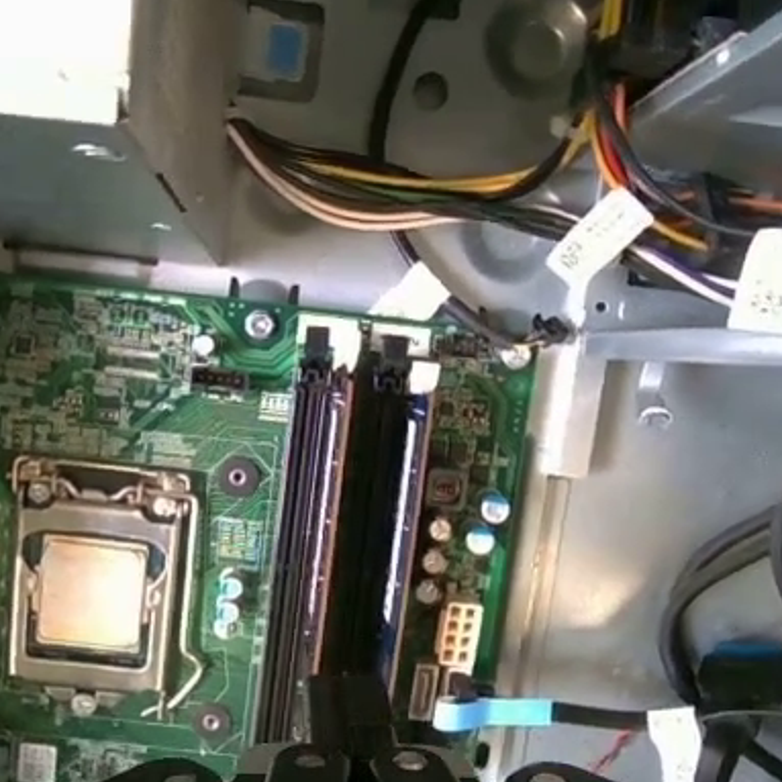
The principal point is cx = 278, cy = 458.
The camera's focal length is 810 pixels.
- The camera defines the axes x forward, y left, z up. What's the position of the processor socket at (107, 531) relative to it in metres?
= (0.227, 0.048, -0.021)
